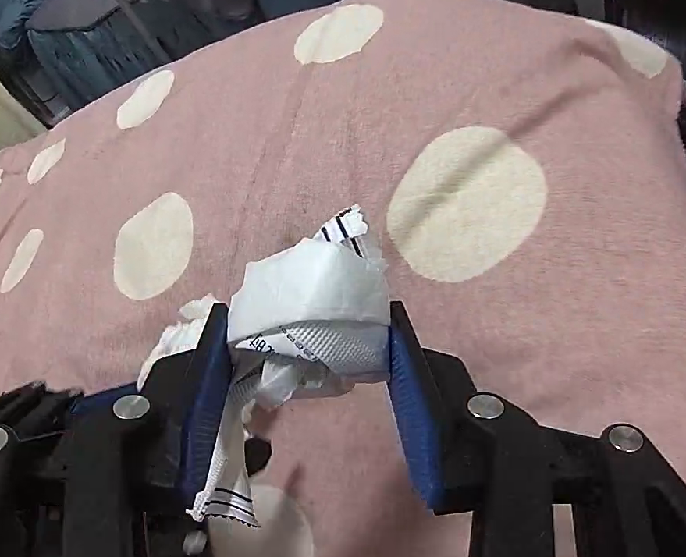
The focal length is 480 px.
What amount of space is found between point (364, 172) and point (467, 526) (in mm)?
163

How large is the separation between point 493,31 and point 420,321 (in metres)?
0.17

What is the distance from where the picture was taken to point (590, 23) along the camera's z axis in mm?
234

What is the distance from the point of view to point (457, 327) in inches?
6.98

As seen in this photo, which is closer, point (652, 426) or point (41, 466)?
point (41, 466)

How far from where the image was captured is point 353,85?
25.7 cm

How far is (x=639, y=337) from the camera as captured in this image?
5.66 inches

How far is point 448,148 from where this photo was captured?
0.670 ft

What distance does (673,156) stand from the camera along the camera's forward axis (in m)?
0.19

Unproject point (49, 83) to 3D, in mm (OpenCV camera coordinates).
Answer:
(-1294, -819, 1698)

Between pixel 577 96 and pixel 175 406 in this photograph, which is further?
pixel 577 96

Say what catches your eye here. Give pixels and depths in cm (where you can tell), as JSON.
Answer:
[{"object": "white printed wrapper", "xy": [309, 296], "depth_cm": 10.9}, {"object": "tissue", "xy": [180, 331]}]

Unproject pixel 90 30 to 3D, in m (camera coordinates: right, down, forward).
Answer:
(-0.666, -0.636, 1.015)

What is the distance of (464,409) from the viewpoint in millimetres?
84

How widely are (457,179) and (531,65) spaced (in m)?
0.08

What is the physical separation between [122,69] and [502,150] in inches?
48.14

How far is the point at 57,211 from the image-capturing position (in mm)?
375

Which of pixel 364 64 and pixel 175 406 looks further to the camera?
pixel 364 64
